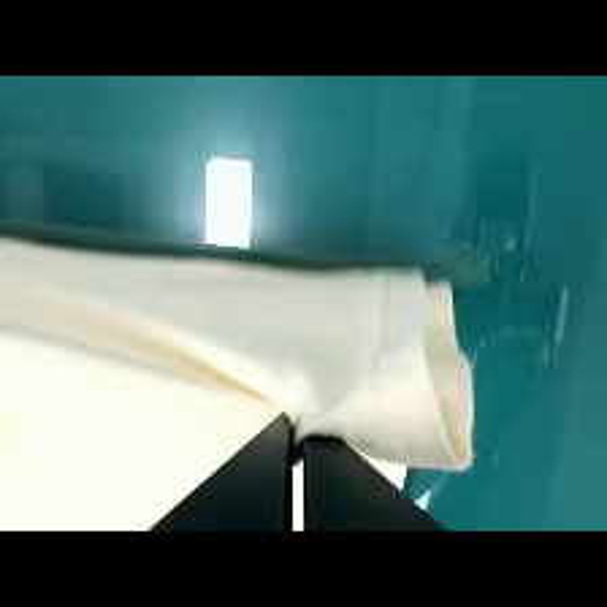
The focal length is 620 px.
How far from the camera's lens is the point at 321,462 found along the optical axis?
0.13 m

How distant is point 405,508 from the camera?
10.9 cm

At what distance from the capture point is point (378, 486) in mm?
119

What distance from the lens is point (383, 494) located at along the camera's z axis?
0.12m

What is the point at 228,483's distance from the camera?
0.397 feet

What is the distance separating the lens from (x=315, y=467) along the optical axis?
0.13m

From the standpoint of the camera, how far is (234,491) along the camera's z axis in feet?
0.39

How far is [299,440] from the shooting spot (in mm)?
148
